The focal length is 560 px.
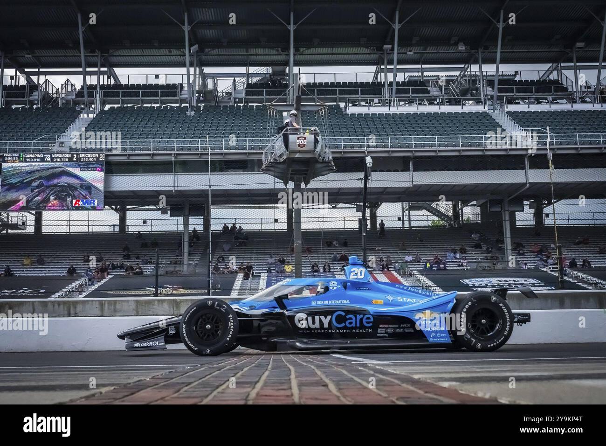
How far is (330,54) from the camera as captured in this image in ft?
111

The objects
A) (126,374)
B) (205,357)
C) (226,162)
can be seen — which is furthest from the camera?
(226,162)

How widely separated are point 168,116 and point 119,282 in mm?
12382

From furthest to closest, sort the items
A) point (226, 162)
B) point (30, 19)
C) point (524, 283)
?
point (30, 19) → point (226, 162) → point (524, 283)

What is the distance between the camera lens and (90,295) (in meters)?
19.5

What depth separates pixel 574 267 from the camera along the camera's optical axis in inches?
872

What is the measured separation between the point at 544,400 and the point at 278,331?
19.9ft

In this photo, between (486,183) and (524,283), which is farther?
(486,183)

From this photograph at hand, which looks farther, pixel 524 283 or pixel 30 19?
pixel 30 19

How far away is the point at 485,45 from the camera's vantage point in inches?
1315

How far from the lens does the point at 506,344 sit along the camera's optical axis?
35.9 feet

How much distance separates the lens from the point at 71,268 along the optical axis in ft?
73.4

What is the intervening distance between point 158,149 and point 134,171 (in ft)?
4.72

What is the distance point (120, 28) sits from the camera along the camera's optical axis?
30.7 meters

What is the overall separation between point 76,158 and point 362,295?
18208mm

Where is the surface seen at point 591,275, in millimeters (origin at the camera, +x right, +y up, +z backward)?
(10903, -2001, -21031)

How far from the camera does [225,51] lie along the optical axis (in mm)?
33594

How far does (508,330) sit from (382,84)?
88.0ft

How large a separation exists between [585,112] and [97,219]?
25698 millimetres

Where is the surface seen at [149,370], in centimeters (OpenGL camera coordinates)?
(-142, -136, -512)

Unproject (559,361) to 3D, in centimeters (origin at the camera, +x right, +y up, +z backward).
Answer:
(263, -141, -569)

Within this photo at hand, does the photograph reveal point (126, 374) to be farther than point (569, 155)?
No
